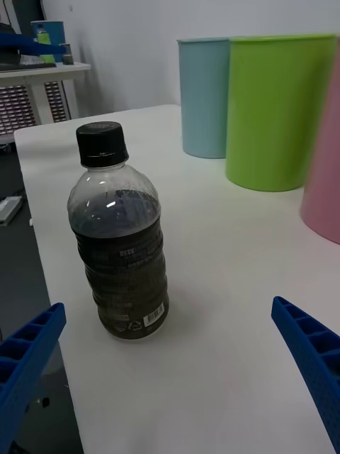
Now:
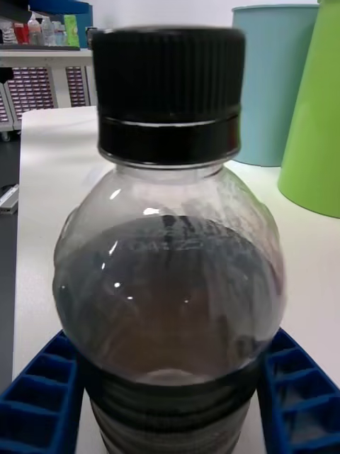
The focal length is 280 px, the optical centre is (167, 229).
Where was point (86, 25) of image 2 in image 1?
[59, 41]
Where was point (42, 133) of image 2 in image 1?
[34, 149]
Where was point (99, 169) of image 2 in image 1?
hidden
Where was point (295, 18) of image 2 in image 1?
[220, 48]
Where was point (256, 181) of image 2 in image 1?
[209, 171]
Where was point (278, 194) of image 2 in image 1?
[224, 179]
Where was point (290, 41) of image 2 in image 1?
[220, 64]
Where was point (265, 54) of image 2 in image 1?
[203, 74]
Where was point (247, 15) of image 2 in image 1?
[186, 46]
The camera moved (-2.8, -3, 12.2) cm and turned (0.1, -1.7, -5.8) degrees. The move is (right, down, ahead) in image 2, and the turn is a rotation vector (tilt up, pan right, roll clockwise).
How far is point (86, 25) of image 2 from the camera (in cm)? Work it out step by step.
In image 1: (59, 41)
Lens distortion: too large to triangulate
Estimated depth ≈ 159.0 cm
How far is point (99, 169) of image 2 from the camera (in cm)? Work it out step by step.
In image 1: hidden, so can't triangulate
Estimated depth ≈ 45.5 cm
